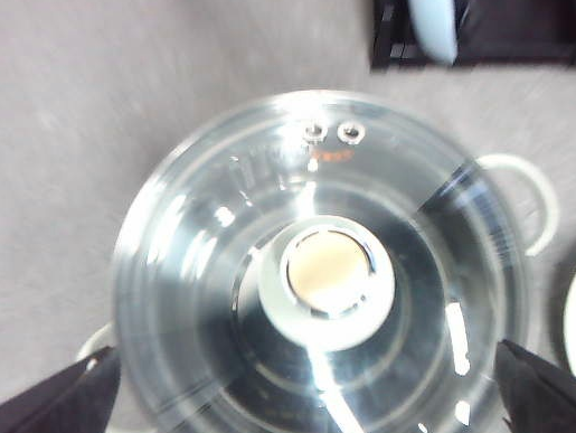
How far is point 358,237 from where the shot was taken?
0.247m

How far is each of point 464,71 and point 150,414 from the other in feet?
1.331

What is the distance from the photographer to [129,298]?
0.979ft

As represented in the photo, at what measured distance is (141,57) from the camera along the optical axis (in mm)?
505

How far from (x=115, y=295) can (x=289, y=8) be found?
0.346 m

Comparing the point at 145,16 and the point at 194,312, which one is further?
the point at 145,16

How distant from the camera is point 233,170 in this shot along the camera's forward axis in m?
0.333

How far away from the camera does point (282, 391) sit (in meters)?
0.368

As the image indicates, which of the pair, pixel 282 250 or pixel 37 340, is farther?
pixel 37 340

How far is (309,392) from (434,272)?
13.4cm

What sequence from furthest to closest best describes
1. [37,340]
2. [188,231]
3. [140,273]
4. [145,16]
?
[145,16]
[37,340]
[188,231]
[140,273]

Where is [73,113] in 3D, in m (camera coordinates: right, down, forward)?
(-0.200, -0.096, 0.494)

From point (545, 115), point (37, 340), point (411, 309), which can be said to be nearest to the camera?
point (411, 309)

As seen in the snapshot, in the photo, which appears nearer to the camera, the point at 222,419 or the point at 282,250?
the point at 282,250

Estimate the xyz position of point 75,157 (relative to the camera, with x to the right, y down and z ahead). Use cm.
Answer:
(-19.4, -5.4, 48.1)

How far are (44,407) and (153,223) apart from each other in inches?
8.68

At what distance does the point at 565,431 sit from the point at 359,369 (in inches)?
12.05

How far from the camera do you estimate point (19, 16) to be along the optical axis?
1.728 ft

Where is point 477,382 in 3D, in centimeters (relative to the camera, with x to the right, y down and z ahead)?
(11.1, 9.8, 29.2)

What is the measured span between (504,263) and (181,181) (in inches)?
8.07

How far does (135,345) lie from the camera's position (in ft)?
0.957

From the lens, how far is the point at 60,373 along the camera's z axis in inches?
4.29

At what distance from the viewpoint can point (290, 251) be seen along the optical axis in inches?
9.67
